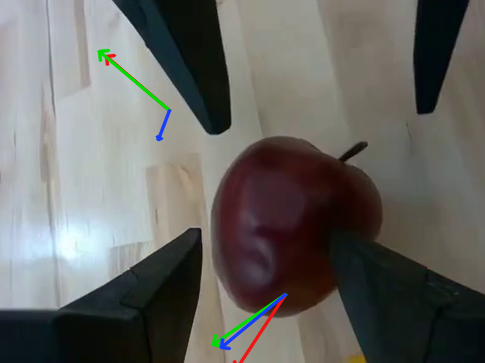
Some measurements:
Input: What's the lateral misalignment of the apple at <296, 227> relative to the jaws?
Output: 1.0 centimeters to the right
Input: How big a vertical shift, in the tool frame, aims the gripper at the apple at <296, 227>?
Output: 0.3 centimeters up
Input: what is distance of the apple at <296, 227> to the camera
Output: about 11.3 centimeters
